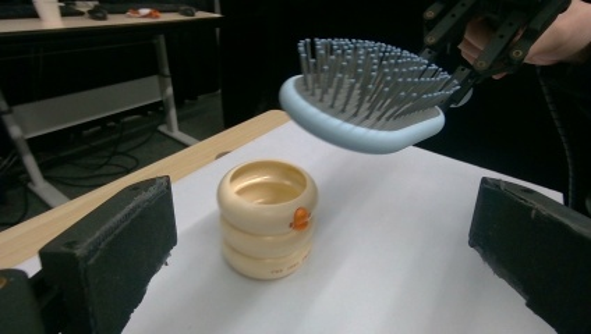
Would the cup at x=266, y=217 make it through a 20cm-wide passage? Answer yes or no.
yes
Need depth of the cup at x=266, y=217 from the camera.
about 27.2cm
